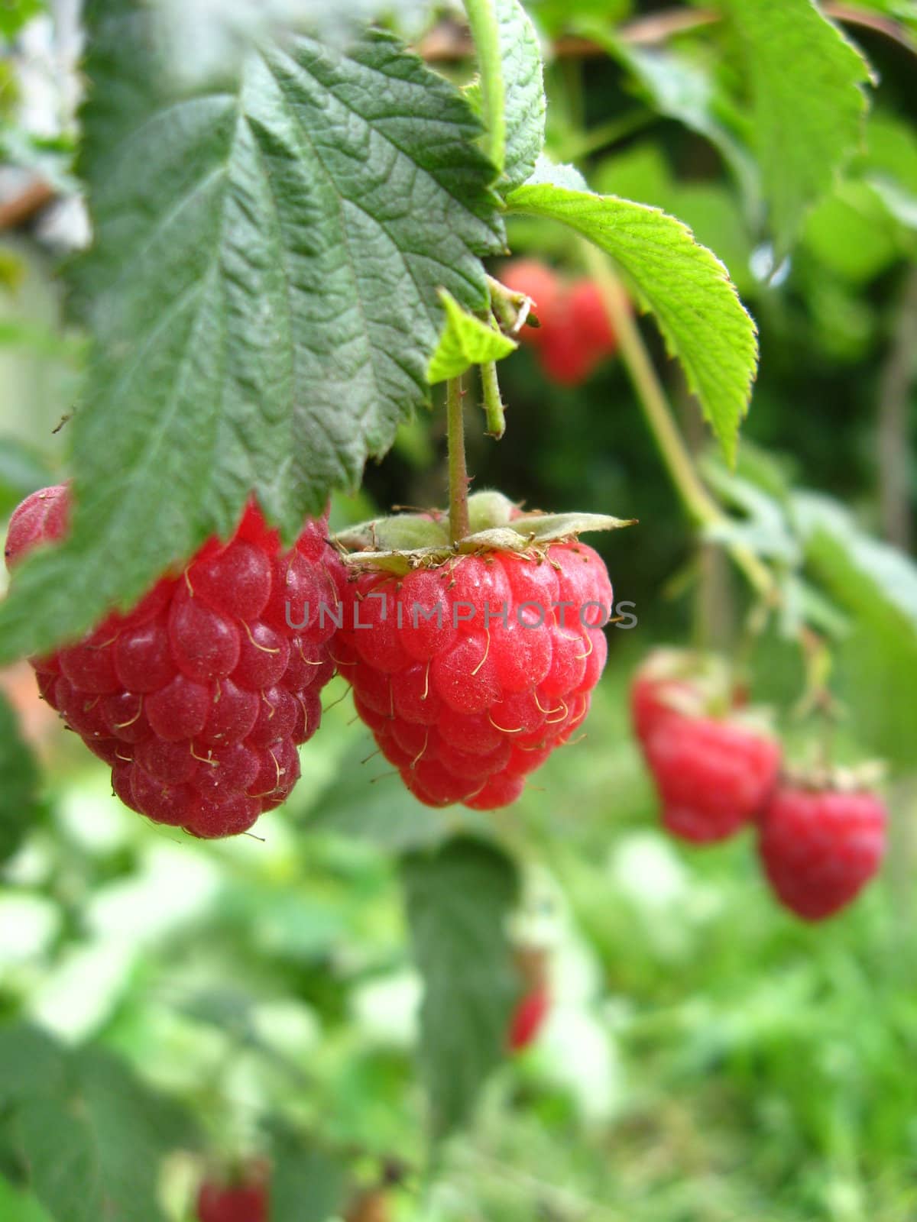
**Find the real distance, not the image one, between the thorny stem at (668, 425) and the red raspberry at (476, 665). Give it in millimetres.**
91

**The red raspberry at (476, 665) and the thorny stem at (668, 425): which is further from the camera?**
thorny stem

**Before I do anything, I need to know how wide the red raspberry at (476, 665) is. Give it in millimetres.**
21

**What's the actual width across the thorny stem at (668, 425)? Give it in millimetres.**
3

